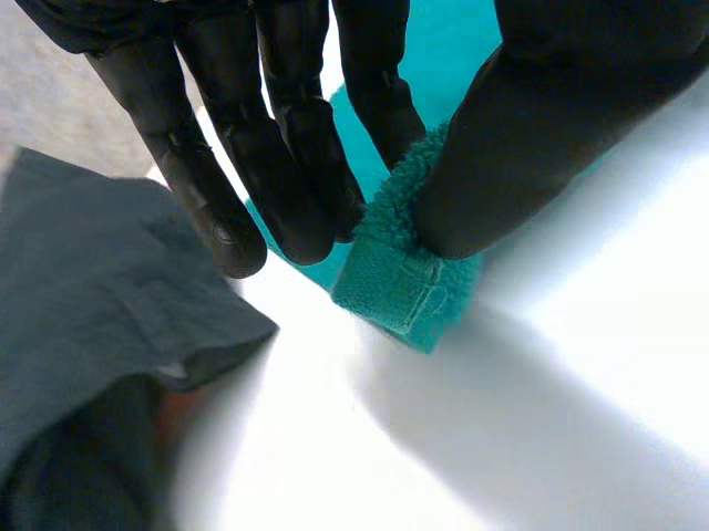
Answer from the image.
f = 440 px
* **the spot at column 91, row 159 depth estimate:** 63.2 cm
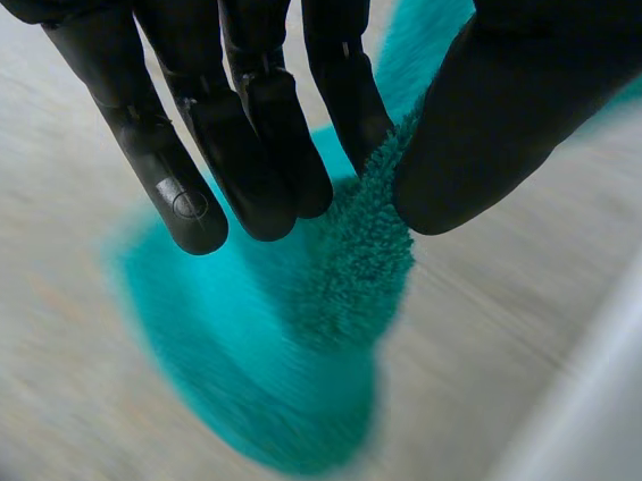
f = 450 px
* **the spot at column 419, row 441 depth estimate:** 55.6 cm
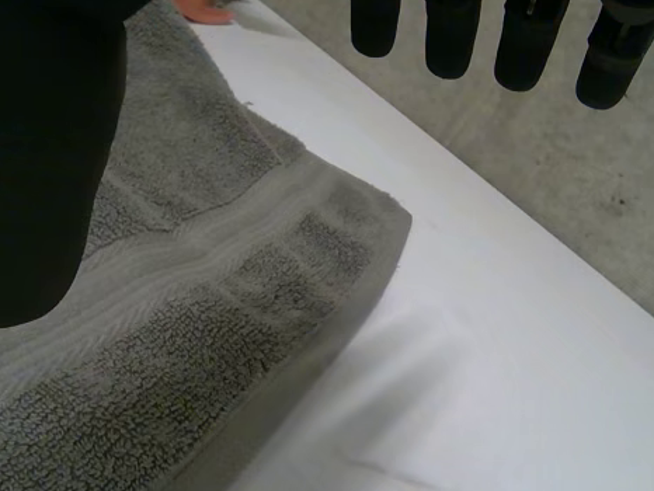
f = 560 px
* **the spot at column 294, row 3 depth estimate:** 81.7 cm
